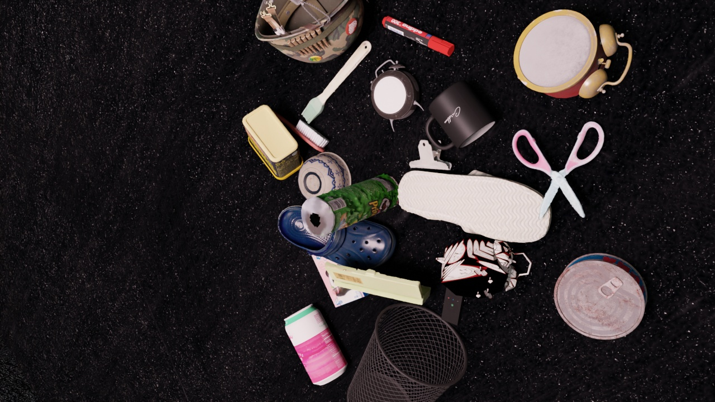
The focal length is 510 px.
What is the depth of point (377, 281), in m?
0.965
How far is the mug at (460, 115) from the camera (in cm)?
87.8
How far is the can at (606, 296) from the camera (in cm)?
82.0
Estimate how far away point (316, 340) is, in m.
1.116
